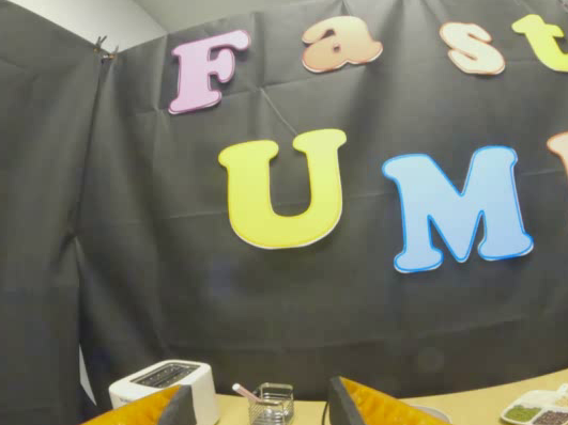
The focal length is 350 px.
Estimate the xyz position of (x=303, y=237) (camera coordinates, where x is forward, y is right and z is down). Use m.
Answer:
(0.844, 0.048, 0.071)

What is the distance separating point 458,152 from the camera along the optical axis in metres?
0.784

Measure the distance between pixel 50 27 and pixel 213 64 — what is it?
77.3cm

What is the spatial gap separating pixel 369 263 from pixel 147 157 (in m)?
0.742

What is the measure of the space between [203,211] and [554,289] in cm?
97.1

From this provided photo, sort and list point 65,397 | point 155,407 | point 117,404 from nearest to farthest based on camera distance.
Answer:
point 155,407
point 117,404
point 65,397

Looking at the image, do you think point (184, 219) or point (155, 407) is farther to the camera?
point (184, 219)

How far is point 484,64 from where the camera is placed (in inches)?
31.45

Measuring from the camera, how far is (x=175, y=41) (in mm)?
1112

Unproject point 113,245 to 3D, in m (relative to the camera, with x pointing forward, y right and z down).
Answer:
(0.936, -0.511, 0.110)

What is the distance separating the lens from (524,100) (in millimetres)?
753

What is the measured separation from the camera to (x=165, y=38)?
1.135 m

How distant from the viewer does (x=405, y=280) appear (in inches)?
30.43

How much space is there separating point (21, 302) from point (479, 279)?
1194 mm

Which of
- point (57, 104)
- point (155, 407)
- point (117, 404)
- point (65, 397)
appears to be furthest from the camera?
point (57, 104)

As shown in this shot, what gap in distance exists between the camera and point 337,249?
2.702 ft

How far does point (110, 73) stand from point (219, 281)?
1015 millimetres

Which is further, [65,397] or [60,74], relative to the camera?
[60,74]

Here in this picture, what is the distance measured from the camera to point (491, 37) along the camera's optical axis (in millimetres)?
804

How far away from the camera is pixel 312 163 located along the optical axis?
86.2 cm

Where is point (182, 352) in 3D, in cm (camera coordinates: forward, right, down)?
(86.9, -28.6, 45.6)

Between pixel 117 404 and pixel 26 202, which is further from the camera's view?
pixel 26 202

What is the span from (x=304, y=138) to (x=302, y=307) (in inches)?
19.37
